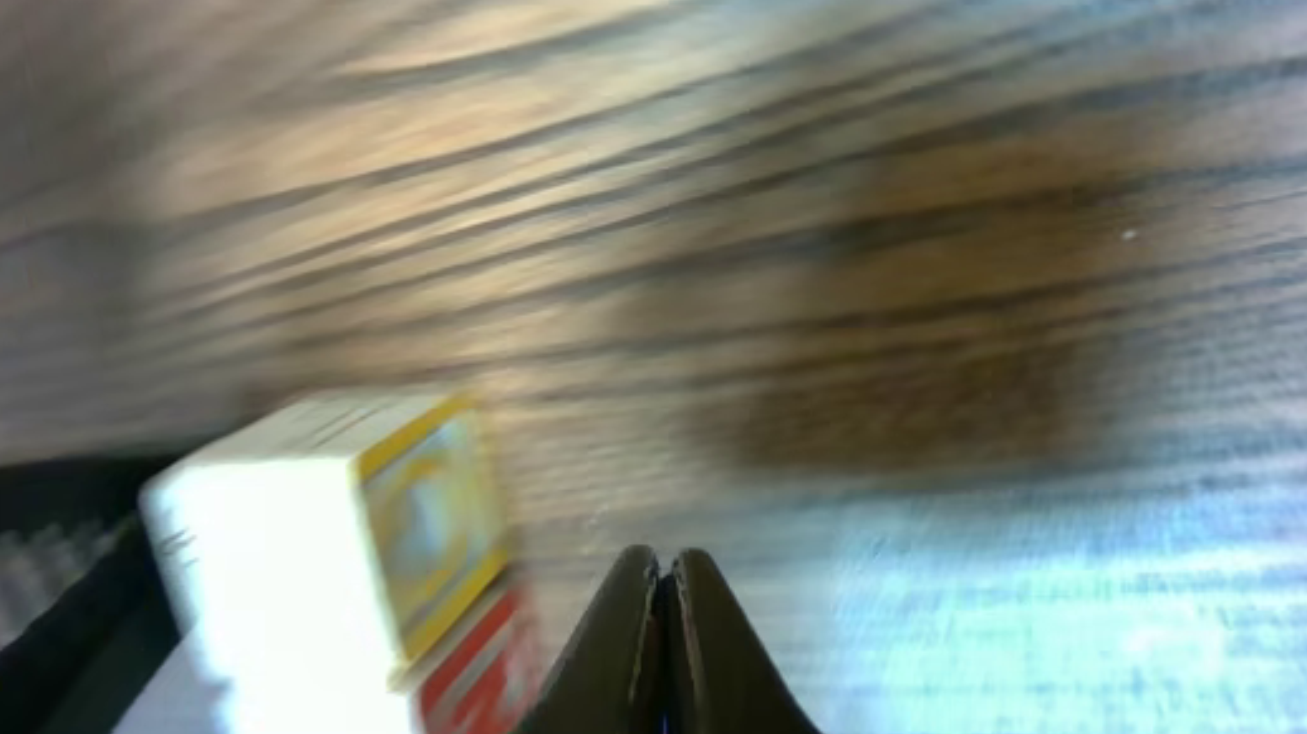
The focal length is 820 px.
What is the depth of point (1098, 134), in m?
0.086
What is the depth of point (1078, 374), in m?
0.093
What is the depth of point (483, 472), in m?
0.124
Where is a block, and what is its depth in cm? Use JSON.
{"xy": [324, 520], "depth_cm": 9.9}
